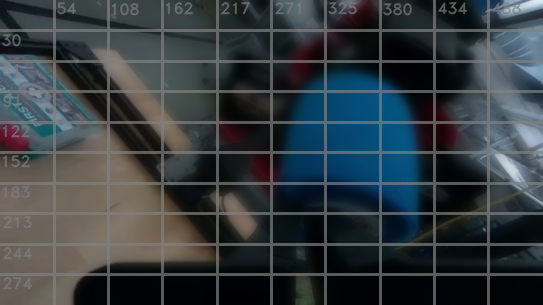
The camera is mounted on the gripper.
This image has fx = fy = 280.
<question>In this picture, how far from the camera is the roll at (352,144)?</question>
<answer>0.091 m</answer>
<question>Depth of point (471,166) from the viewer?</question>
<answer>0.192 m</answer>
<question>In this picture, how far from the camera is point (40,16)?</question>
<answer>1.659 m</answer>
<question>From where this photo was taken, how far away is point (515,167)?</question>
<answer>3.545 m</answer>
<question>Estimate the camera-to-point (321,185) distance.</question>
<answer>0.087 m</answer>
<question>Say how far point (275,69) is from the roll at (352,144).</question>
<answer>0.101 m</answer>
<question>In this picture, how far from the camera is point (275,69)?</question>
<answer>0.175 m</answer>
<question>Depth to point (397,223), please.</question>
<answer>0.093 m</answer>
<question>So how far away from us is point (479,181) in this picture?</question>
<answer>0.185 m</answer>
